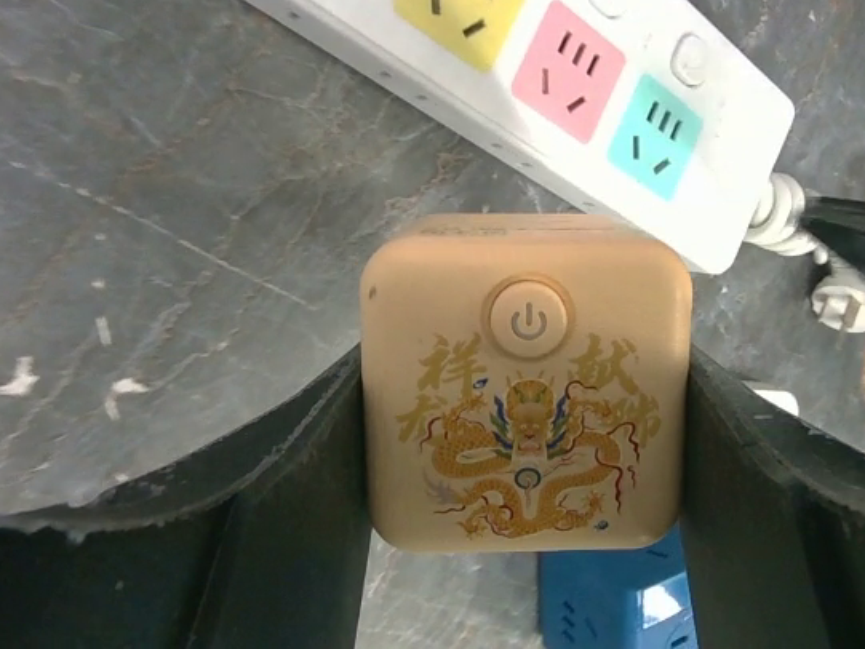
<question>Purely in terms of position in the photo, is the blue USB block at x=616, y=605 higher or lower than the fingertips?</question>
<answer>lower</answer>
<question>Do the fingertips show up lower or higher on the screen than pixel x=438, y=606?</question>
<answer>higher</answer>
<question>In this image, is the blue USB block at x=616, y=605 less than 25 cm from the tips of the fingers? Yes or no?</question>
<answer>yes</answer>
